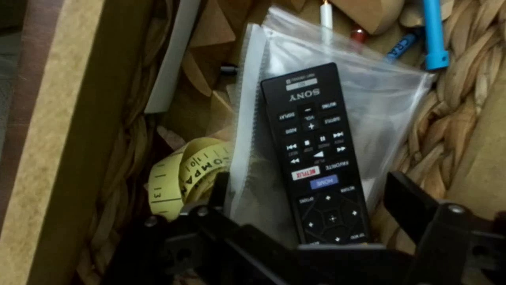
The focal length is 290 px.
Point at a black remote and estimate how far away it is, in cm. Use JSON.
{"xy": [303, 94], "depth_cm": 15.9}
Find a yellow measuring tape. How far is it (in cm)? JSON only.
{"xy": [182, 180], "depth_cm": 14.7}
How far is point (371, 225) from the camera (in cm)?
18.9
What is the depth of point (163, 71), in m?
0.149
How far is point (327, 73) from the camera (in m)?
0.161
